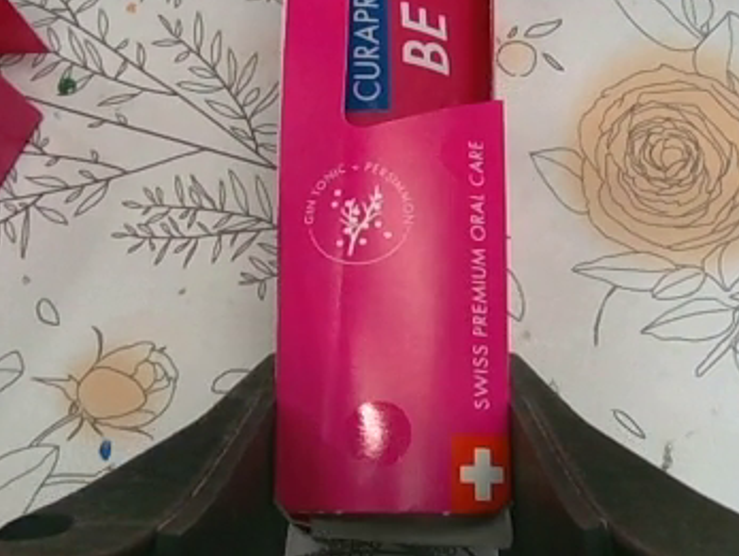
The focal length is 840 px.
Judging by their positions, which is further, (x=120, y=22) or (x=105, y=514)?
(x=120, y=22)

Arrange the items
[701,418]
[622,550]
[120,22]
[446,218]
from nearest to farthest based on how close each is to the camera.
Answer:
[622,550], [446,218], [701,418], [120,22]

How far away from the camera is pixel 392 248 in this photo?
0.123 metres

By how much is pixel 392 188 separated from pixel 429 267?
13mm

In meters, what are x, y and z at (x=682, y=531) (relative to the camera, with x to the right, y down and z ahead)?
(0.027, 0.022, 0.072)

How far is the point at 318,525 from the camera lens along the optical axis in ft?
0.425

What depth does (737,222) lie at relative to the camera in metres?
0.160

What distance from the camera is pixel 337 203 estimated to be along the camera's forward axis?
0.125m

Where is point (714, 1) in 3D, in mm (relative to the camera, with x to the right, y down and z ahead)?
(72, -58, 171)

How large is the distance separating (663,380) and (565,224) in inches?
1.37

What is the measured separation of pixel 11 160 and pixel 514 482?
0.121 m

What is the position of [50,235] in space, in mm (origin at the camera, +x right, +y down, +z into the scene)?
(-64, -9, 169)

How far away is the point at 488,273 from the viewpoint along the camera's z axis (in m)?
0.123

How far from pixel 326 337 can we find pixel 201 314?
5.0cm

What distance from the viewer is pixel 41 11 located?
0.181m

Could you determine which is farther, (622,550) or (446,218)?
(446,218)

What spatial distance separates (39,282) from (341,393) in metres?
0.079

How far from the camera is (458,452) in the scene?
0.384 ft

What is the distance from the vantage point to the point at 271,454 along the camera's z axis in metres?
0.113

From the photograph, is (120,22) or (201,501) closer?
(201,501)

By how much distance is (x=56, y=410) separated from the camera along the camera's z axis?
16.1cm

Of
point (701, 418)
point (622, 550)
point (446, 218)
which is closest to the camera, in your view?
point (622, 550)

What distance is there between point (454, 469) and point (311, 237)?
39 mm
